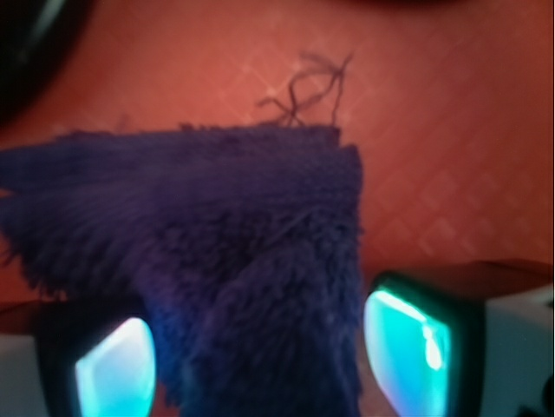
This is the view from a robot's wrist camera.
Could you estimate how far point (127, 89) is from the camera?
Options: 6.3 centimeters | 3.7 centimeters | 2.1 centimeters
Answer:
6.3 centimeters
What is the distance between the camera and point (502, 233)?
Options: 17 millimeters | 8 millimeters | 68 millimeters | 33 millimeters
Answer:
68 millimeters
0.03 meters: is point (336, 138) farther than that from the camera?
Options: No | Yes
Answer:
Yes
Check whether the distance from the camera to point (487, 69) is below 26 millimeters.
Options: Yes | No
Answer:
No
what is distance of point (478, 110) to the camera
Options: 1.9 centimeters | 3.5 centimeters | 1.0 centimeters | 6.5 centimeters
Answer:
6.5 centimeters
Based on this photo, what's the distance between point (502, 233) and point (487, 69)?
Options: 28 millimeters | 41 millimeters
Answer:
41 millimeters
